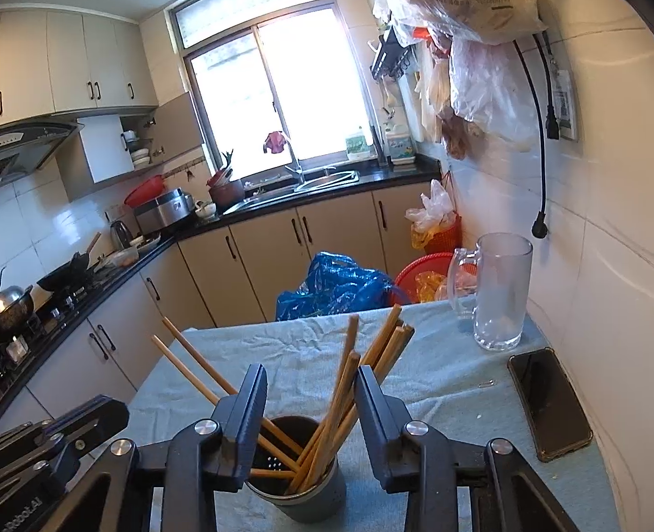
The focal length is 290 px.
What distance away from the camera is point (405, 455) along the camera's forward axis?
66mm

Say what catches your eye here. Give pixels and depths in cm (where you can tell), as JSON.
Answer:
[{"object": "glass mug", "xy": [496, 292]}, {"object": "dark grey holder cup", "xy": [304, 509], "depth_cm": 17.8}, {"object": "teal table cloth", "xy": [436, 385], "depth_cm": 33.5}, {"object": "black phone", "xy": [550, 400]}]

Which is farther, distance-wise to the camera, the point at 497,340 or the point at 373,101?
the point at 373,101

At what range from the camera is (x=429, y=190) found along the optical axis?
128.1cm

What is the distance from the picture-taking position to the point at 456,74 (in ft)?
1.403

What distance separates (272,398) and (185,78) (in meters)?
2.190

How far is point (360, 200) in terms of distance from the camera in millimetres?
1330

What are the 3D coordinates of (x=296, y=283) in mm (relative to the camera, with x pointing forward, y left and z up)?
(1542, 165, -91)

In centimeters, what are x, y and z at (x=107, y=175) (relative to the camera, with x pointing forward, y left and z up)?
(124.7, 122.6, 56.0)

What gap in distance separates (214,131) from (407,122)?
4.319 ft

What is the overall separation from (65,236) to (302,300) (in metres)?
1.490

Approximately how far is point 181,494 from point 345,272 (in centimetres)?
79.9

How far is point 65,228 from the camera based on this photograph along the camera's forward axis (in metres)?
1.164

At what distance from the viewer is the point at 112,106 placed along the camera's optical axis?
117.5 cm

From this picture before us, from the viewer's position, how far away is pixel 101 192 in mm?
1457

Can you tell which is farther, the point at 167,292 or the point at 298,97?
the point at 298,97

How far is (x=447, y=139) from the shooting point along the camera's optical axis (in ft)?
2.698

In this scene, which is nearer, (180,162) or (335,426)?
(335,426)
